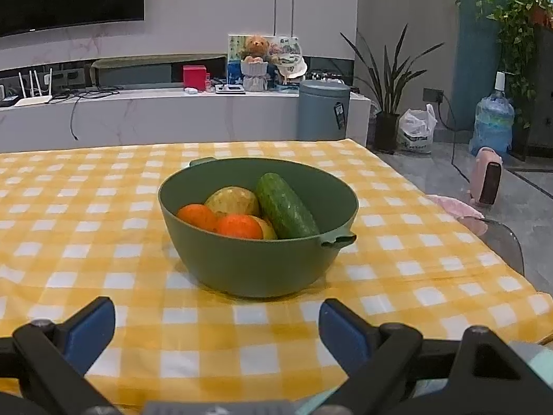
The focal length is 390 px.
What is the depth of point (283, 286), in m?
0.337
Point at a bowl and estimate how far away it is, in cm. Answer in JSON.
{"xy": [258, 256], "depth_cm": 30.8}
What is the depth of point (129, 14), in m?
1.821
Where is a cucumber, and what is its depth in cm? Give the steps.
Location: (284, 206)
Edge pixels: (268, 220), (300, 198)
Size in pixels = √((300 − 268)² + (220 − 198)²) = 39 px
Physical size ≈ 3.9 cm
Depth = focal length × physical size ÷ size in pixels = 390 × 3.9 ÷ 39 = 39.0 cm
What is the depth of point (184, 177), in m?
0.436
